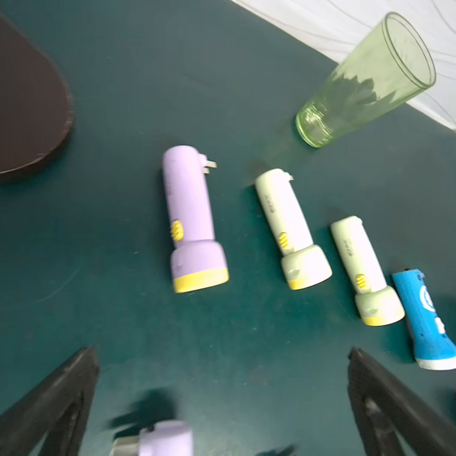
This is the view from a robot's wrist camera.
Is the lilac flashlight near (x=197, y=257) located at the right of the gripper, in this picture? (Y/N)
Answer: N
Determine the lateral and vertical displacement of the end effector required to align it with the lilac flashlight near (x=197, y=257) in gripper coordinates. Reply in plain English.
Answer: To line the gripper up with the lilac flashlight near (x=197, y=257) in its own frame, it should move 2.0 centimetres to the left and 2.8 centimetres down.
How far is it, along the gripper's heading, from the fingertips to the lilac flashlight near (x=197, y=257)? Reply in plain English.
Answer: The gripper's remaining advance to be level with the lilac flashlight near (x=197, y=257) is 10.6 centimetres.
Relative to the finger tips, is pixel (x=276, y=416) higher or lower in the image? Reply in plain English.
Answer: In the image, pixel (x=276, y=416) appears lower than the finger tips.
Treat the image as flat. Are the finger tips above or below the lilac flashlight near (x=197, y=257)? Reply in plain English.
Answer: In the image, the finger tips are below the lilac flashlight near (x=197, y=257).
